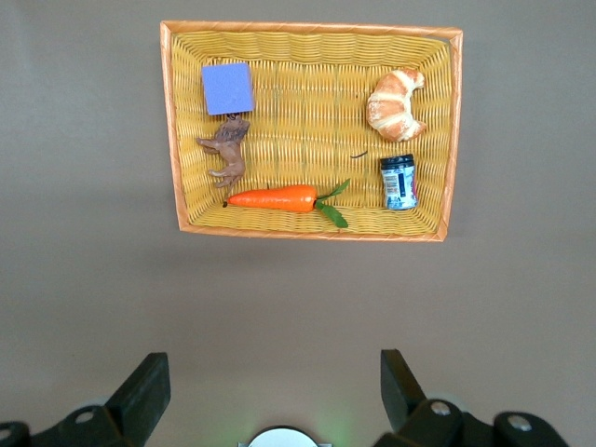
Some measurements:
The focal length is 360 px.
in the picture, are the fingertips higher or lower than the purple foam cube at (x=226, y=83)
lower
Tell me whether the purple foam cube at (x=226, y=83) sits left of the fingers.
yep
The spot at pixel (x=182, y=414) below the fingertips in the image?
yep
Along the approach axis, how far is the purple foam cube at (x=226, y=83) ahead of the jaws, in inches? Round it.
approximately 13 in
